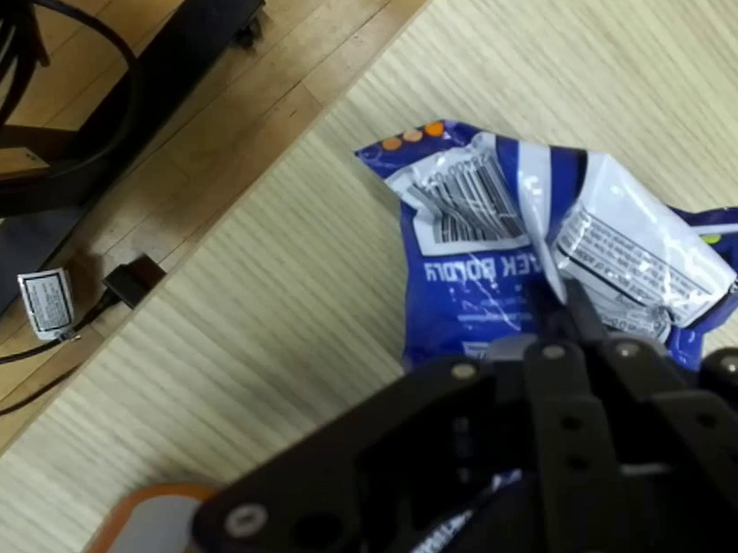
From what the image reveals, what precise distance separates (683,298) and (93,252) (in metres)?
0.919

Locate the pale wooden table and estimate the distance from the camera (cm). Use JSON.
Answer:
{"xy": [287, 279], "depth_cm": 21.9}

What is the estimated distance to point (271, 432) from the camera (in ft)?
0.751

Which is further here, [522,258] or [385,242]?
[385,242]

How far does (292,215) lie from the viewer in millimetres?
216

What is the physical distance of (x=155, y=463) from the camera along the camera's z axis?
23.0 cm

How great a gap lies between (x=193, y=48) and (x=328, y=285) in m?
0.705

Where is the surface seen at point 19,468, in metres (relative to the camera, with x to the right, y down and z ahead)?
(-0.114, 0.063, 0.230)

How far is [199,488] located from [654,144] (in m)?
0.193

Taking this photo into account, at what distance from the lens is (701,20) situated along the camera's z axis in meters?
0.204

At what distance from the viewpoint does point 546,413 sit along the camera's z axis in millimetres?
95

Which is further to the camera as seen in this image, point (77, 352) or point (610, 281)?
point (77, 352)

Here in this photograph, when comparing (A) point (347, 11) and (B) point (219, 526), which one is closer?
(B) point (219, 526)

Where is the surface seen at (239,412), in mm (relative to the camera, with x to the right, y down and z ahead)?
(-43, 46, 228)

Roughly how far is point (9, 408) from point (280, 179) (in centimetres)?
93.2

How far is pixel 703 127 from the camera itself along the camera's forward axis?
21.1 centimetres

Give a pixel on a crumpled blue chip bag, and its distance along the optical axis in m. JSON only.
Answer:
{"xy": [466, 292], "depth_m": 0.170}

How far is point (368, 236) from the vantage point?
0.712 ft

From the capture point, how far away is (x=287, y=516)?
8.8 cm
